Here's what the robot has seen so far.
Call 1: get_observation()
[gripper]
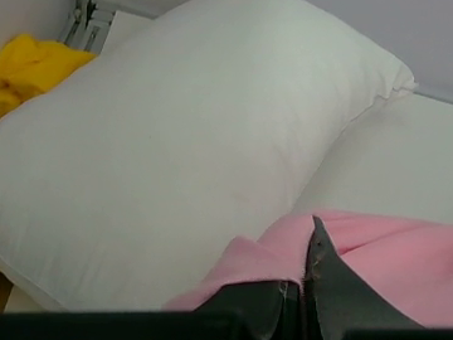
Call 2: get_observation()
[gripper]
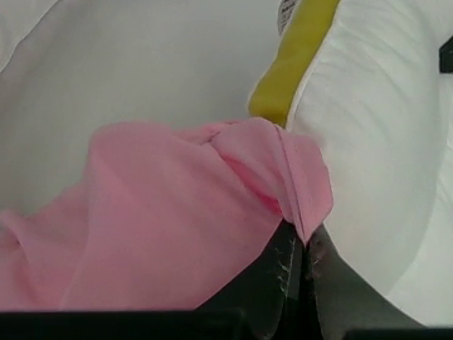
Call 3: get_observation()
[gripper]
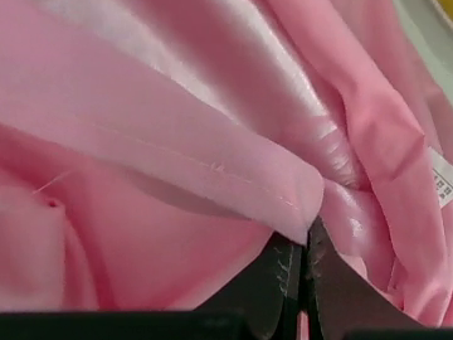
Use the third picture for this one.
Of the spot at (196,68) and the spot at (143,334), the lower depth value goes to the spot at (143,334).
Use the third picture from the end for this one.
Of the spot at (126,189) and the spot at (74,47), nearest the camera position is the spot at (126,189).
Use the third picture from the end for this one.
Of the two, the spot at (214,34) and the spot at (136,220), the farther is the spot at (214,34).
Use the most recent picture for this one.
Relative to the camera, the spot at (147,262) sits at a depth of 20.7 centimeters.
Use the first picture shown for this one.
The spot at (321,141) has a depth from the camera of 59.0 centimeters.
